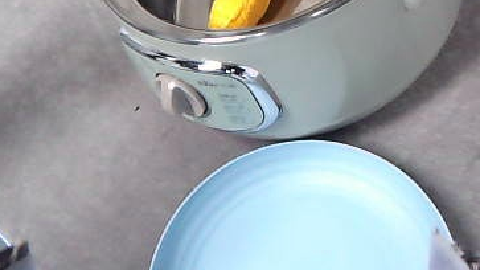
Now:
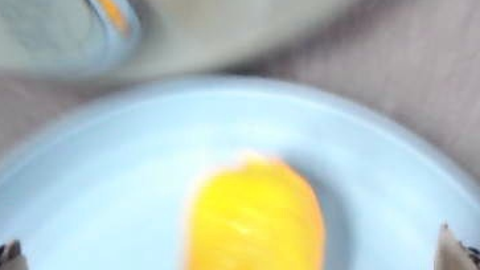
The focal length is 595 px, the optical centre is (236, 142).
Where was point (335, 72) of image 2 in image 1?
[379, 138]
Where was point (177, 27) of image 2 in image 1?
[296, 116]
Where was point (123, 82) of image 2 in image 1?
[270, 139]
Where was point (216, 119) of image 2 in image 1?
[313, 158]
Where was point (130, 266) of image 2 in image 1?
[268, 225]
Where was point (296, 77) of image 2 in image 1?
[359, 139]
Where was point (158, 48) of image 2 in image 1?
[287, 124]
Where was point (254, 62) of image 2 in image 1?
[338, 131]
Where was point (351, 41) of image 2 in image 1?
[389, 122]
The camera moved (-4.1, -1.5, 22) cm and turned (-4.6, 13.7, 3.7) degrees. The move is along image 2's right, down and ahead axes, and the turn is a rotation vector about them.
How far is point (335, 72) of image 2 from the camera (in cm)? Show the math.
In image 1: (379, 138)
Lens distortion: small
Corrected for the turn = (379, 138) rotated by (4.6, -13.7, -3.7) degrees = (232, 86)
Disparity in x = 232 - 335 = -103 px
Pixels from centre = 232 - 236 = -4 px
Depth = (focal length · move right - pixels from centre · move ahead) / disparity = (595 · (-4.1) - (-4) · 22) / (-103) = (-2439.5 - (-88)) / (-103) = -2351.5 / (-103) = 22.8 cm
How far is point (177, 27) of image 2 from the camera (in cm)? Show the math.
In image 1: (296, 116)
Lens distortion: small
Corrected for the turn = (296, 116) rotated by (4.6, -13.7, -3.7) degrees = (150, 68)
Disparity in y = 68 - 27 = 41 px
Pixels from centre = 68 - 142 = -74 px
Depth = (focal length · move down - pixels from centre · move ahead) / disparity = (595 · (-1.5) - (-74) · 22) / 41 = (-892.5 - (-1628)) / 41 = 735.5 / 41 = 17.9 cm
